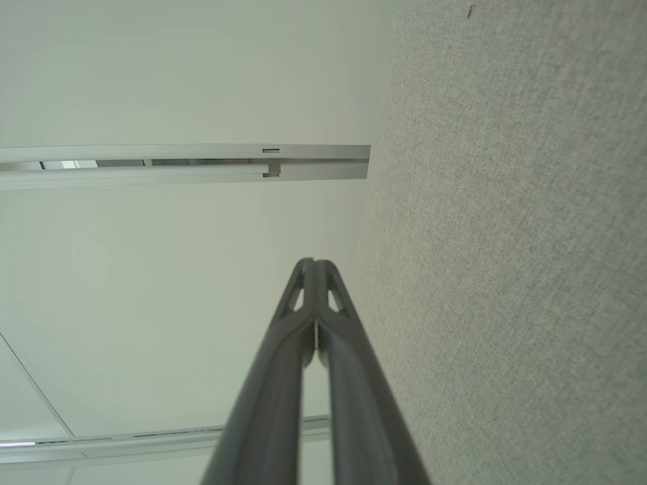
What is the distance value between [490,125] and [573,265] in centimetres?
9.5

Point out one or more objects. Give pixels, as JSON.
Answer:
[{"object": "rail", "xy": [142, 166]}]

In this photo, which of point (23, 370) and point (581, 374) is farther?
point (23, 370)

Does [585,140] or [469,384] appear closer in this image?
[585,140]

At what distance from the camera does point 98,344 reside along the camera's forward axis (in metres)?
0.778

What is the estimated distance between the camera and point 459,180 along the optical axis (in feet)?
0.767

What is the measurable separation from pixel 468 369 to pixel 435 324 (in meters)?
0.051

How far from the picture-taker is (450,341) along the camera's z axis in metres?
0.252

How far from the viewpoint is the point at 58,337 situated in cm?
74.7

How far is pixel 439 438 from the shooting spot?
0.277 metres

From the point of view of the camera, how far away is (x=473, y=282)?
22.0 cm

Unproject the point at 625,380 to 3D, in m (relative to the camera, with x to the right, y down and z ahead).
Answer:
(0.111, 0.051, 0.125)

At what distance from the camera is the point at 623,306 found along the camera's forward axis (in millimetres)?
125

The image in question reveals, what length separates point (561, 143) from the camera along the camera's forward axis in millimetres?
150

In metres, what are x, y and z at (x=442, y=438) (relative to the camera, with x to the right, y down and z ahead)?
(0.096, 0.159, 0.271)

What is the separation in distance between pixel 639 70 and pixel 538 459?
0.581 ft

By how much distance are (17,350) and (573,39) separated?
110.0 cm

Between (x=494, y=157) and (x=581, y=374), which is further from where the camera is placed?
(x=494, y=157)
